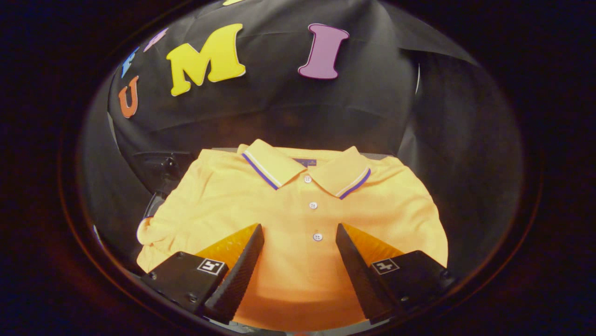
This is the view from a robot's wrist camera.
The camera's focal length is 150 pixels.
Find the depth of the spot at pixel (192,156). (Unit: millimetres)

278 millimetres.

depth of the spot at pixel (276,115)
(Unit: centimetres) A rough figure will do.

54 centimetres.

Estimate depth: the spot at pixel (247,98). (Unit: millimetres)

474 millimetres.

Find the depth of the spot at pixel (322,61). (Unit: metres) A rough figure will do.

0.38 metres.

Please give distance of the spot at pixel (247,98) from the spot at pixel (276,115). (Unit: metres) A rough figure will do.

0.14 metres.

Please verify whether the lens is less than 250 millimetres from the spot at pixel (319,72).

No.

